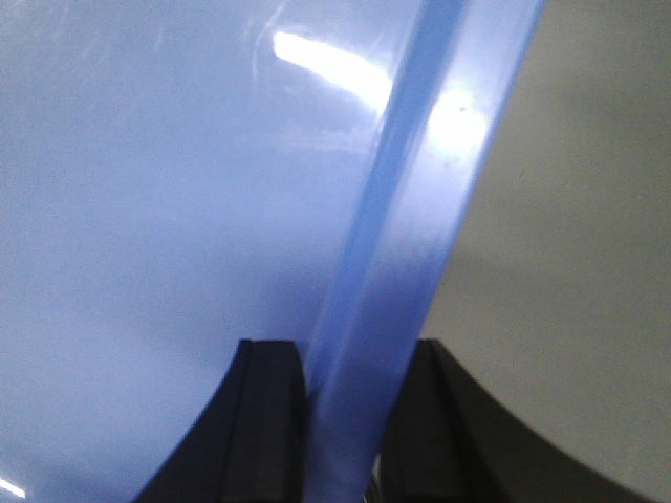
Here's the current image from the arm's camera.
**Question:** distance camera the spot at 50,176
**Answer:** About 15 cm.

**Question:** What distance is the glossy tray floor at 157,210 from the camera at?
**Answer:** That's 15 cm.

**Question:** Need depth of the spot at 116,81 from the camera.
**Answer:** Depth: 15 cm.

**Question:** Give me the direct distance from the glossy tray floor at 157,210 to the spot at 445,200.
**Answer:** They're about 9 cm apart.

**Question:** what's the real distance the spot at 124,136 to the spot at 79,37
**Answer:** roughly 3 cm

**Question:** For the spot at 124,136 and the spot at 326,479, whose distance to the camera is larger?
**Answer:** The spot at 124,136 is deeper.

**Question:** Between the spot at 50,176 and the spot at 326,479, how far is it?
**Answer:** It comes to 12 cm.

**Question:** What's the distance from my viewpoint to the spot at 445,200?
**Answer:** About 10 cm from the camera.

